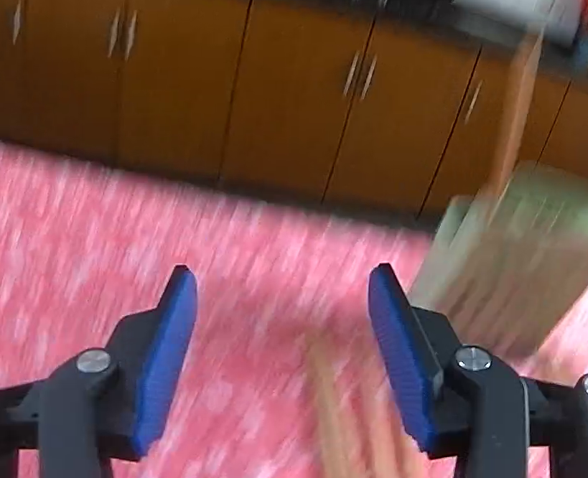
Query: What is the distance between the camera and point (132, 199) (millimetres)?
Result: 418mm.
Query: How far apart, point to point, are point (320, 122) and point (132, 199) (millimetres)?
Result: 1082mm.
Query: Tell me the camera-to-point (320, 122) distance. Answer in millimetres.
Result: 1414mm.
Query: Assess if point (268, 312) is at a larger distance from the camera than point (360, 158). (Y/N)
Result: N.
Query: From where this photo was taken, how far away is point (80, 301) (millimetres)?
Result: 308mm.
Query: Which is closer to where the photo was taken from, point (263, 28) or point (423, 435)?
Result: Point (423, 435).
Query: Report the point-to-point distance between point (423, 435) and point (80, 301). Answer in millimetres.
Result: 299mm.
